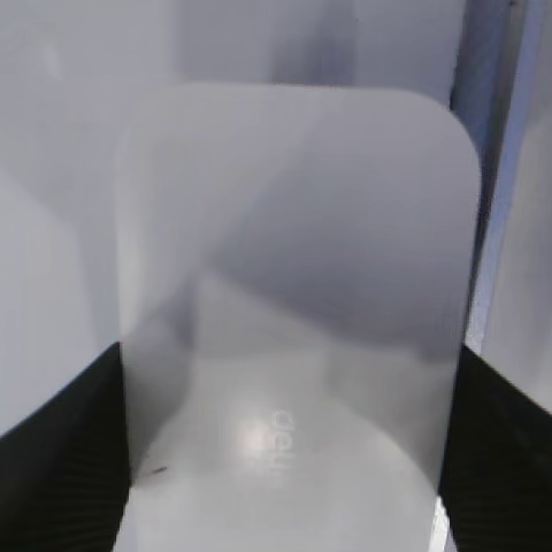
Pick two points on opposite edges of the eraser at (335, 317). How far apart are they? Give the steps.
True span: about 5.9 cm
Endpoints: (124, 317), (462, 317)
Span in pixels = 462 - 124 = 338 px
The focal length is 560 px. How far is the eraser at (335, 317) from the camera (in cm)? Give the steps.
Depth = focal length * true span / span in pixels = 560 * 5.9 / 338 = 9.8 cm
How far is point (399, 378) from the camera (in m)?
0.101
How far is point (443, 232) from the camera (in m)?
0.094
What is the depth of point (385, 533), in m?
0.110
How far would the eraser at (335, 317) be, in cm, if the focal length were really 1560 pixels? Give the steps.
Depth = focal length * true span / span in pixels = 1560 * 5.9 / 338 = 27.2 cm
